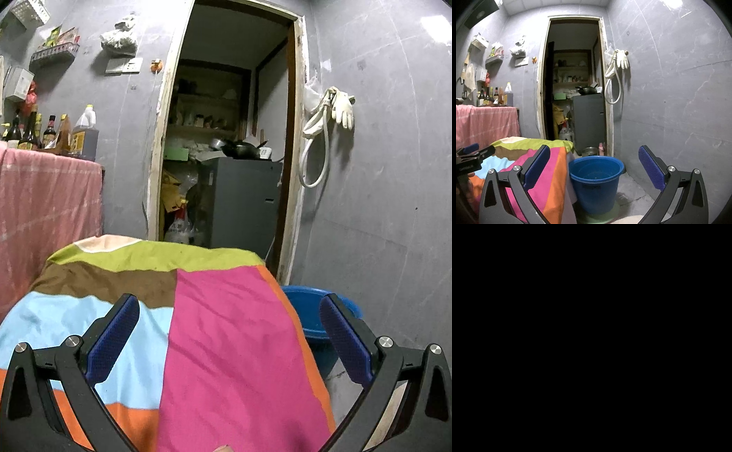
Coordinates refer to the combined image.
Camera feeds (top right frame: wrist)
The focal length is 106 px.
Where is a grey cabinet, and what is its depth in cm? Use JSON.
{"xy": [589, 120], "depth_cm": 142.7}
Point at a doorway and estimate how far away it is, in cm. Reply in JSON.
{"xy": [575, 83], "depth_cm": 224.2}
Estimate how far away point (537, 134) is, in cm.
95.0
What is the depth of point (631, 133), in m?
0.89
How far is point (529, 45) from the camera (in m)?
0.85
